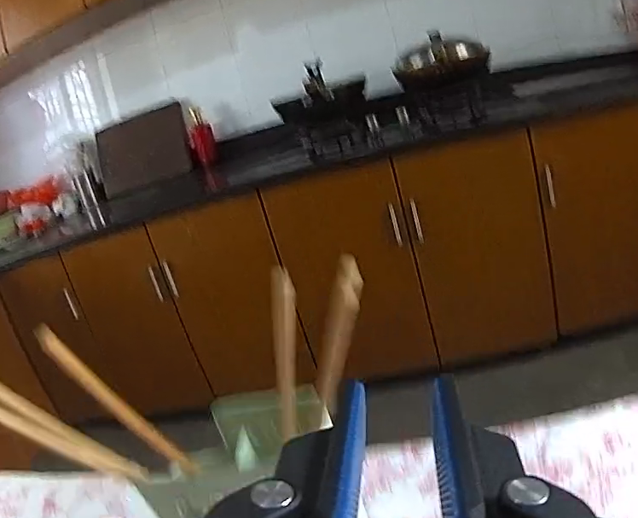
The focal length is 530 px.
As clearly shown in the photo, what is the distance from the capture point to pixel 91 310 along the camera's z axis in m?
1.68

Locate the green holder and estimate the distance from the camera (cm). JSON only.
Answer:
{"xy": [251, 435], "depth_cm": 34.0}

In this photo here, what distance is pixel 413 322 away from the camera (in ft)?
5.02

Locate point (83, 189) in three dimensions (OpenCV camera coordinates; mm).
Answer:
(-1012, -294, 2064)

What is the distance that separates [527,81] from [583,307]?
0.86 metres

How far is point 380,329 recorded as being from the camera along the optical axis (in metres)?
1.55

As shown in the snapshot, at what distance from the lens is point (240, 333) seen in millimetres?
1624

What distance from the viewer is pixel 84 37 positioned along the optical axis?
1884 mm

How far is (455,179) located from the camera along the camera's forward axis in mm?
1360

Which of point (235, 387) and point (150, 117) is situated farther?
point (150, 117)

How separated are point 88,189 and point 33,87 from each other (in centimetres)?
59.4

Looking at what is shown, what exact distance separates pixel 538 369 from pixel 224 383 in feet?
3.32

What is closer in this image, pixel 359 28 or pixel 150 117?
pixel 359 28

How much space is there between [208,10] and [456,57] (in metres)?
1.01

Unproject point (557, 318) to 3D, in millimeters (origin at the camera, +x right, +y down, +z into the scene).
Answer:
(715, 181, 1460)

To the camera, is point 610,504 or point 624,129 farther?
point 624,129

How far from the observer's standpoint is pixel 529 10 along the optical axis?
165.9cm

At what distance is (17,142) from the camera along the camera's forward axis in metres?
2.17
